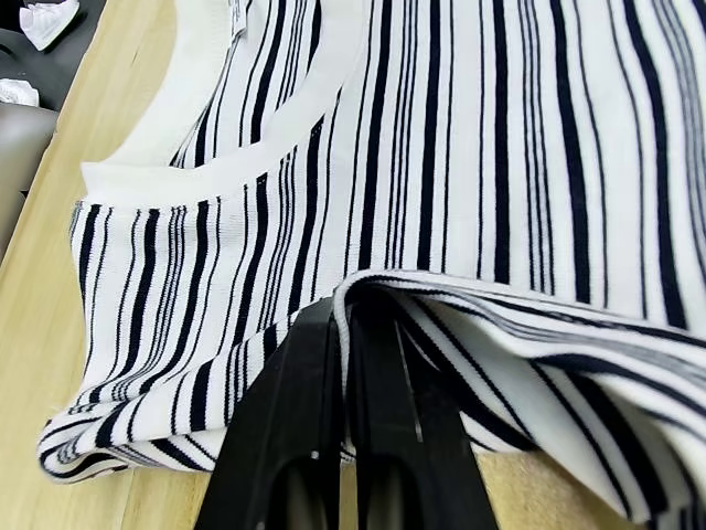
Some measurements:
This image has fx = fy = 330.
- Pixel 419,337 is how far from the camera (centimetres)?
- Approx. 8.6 cm.
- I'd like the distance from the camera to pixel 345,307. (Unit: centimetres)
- Approx. 8.7 cm.
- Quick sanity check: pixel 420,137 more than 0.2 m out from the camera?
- Nope.
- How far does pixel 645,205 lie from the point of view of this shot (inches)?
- Approx. 3.6 in.
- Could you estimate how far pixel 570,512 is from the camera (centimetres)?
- Approx. 8.5 cm.
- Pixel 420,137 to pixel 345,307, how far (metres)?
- Approx. 0.072 m.
